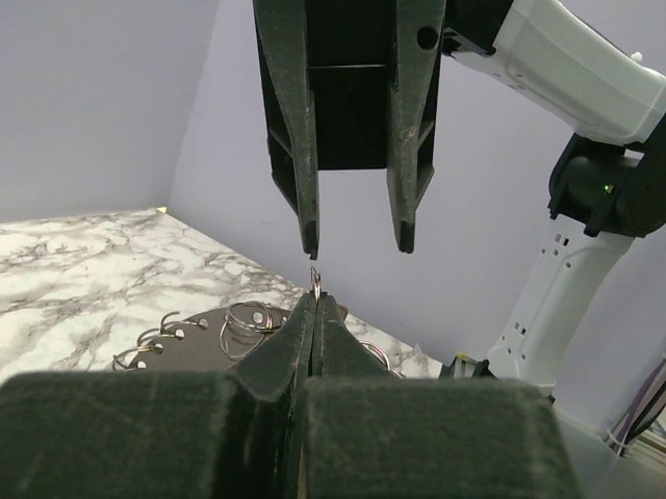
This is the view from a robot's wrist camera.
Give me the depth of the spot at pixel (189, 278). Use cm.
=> ~70.2 cm
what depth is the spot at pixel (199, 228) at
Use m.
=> ~0.961 m
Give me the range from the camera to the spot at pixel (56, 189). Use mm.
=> ~706 mm
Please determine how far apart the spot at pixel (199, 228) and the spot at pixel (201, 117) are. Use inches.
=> ~9.8 in
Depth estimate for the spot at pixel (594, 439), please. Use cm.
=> ~70.5 cm
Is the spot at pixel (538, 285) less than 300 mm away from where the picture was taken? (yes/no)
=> No
